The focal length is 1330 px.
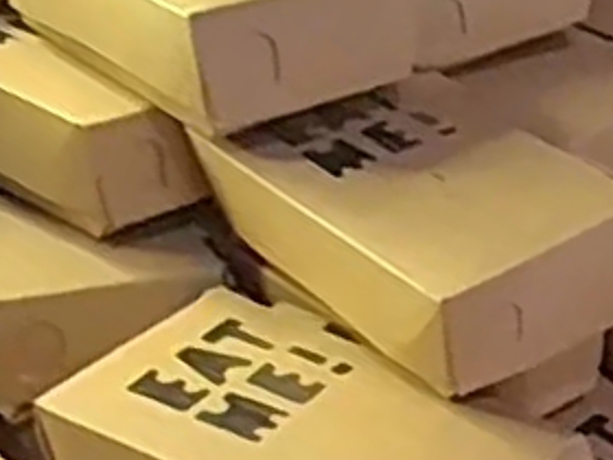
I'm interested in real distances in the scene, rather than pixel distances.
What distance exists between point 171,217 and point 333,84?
8.5 cm

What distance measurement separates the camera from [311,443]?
1.309 ft

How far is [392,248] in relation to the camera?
41.2 centimetres

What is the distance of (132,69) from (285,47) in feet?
0.17

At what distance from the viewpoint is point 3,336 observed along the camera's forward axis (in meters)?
0.48

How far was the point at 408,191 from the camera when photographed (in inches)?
17.22

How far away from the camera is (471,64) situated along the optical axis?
0.53 meters

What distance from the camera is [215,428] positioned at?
1.338 ft

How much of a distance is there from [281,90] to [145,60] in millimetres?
46

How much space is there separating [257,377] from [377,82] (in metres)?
0.13

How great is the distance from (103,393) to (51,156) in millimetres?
106

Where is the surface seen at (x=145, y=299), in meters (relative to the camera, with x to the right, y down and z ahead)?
(-0.056, 0.025, 0.486)

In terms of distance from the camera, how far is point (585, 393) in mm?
493

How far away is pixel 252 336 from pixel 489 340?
8.8 cm

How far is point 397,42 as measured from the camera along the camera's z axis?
489 millimetres

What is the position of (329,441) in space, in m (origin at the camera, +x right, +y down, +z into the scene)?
(0.007, 0.063, 0.399)

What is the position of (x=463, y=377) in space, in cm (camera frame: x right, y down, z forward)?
(4.8, 4.6, 41.0)

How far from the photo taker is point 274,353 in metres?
0.44
